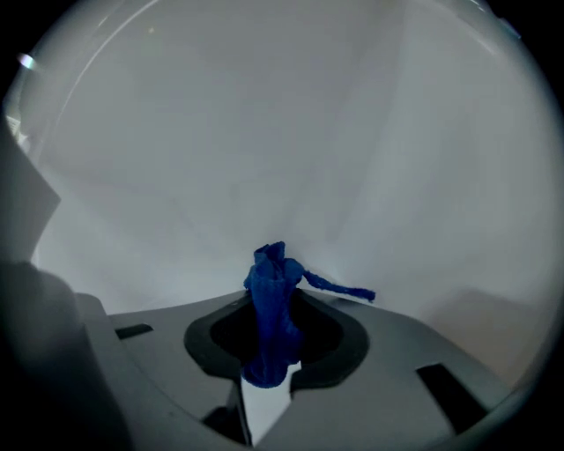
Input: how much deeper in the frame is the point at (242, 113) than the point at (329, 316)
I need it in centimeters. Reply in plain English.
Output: Just about 8.0 cm.
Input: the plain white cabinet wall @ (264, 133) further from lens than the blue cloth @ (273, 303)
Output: Yes
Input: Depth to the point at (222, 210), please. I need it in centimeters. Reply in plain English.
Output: Roughly 14.9 cm from the viewpoint.
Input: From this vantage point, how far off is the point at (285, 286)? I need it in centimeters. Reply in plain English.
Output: Somewhere near 9.2 cm.
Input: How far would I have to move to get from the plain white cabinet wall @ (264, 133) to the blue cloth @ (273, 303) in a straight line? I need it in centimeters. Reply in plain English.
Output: 17.4 cm or so.
